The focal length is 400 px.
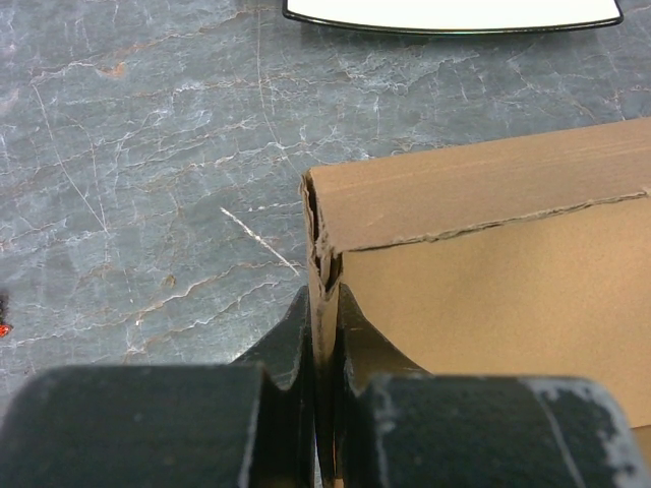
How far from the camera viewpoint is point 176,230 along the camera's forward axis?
256 mm

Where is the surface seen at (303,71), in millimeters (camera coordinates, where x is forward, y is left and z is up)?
(283, 20, 124)

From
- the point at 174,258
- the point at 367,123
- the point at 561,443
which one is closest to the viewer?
the point at 561,443

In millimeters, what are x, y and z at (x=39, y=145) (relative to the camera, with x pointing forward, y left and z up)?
(271, 201, 68)

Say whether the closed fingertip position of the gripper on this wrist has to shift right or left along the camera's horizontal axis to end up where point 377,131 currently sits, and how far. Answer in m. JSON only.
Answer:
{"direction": "right", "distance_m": 0.033}

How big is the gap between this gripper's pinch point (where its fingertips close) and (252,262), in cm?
11.2

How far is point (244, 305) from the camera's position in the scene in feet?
0.800

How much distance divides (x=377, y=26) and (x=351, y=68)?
3.6 cm

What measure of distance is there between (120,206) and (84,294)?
0.059 metres

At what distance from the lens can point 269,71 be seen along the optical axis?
0.930 feet

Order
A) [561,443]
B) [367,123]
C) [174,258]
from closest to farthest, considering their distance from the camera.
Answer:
[561,443] → [174,258] → [367,123]

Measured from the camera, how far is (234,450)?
0.032 meters

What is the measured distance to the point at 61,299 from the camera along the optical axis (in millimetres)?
246

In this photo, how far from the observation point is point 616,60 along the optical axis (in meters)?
0.284

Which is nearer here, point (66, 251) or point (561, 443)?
point (561, 443)

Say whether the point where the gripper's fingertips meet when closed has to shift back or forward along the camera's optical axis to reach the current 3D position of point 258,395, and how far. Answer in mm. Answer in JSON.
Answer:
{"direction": "back", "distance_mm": 113}

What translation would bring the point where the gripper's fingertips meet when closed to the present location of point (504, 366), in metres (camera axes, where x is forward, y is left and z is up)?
(0.036, -0.082, -0.038)

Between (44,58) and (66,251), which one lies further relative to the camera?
(44,58)

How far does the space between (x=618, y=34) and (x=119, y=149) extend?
367 millimetres

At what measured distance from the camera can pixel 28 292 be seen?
247mm

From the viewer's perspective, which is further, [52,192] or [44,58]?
[44,58]

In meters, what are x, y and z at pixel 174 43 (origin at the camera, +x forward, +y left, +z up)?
(0.290, 0.115, 0.148)

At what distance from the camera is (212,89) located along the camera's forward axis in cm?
28.0

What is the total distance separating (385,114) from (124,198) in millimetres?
184

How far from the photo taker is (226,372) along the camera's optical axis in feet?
0.112

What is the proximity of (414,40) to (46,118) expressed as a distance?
0.268m

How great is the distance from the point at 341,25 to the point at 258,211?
13.0cm
